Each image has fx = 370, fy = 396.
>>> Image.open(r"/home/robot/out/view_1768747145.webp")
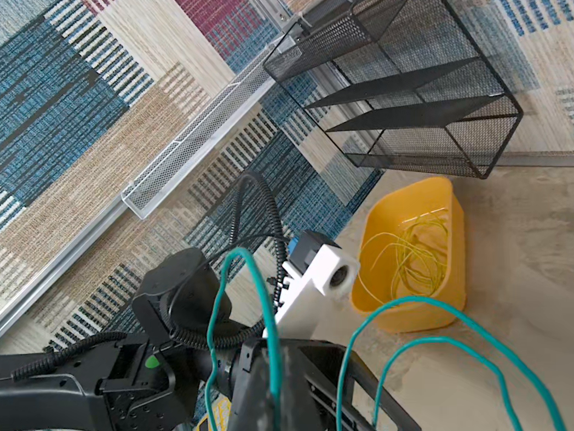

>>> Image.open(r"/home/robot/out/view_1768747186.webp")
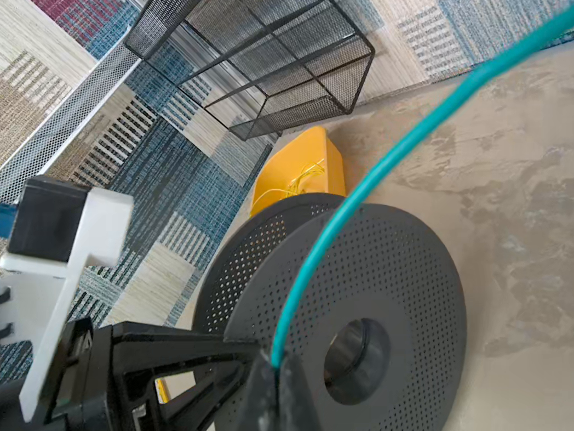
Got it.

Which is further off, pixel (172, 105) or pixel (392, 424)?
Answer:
Pixel (172, 105).
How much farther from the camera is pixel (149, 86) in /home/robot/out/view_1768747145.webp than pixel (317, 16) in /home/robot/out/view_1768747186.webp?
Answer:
148 mm.
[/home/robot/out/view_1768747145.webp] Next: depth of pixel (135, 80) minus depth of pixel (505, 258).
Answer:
Approximately 186 mm.
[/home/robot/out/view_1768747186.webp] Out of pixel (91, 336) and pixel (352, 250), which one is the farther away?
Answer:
Pixel (352, 250).
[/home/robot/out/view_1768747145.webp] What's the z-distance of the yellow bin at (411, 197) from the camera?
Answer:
Approximately 676 mm.
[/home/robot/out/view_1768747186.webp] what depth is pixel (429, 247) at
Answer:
Approximately 268 mm.
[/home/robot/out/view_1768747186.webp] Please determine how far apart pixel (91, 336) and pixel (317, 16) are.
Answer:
Approximately 542 mm.
